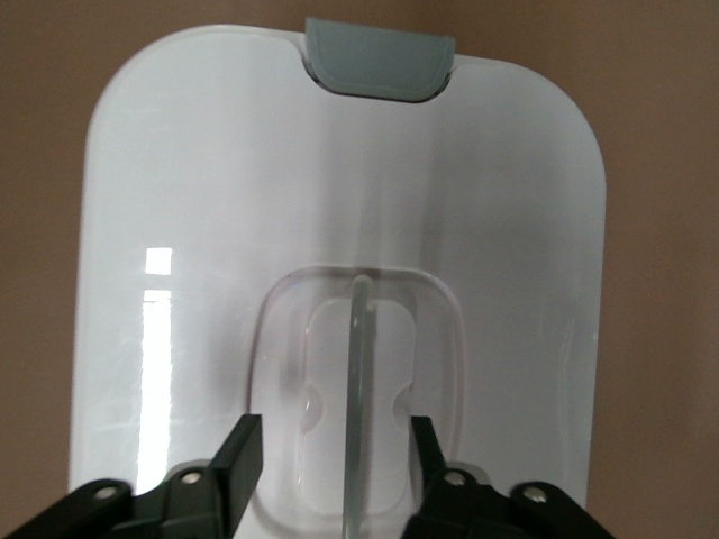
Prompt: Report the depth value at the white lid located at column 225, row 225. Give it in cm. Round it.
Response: 19

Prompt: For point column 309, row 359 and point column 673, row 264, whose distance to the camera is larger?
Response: point column 673, row 264

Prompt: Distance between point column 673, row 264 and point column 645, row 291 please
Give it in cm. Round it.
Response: 3

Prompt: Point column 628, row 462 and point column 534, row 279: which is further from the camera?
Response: point column 628, row 462

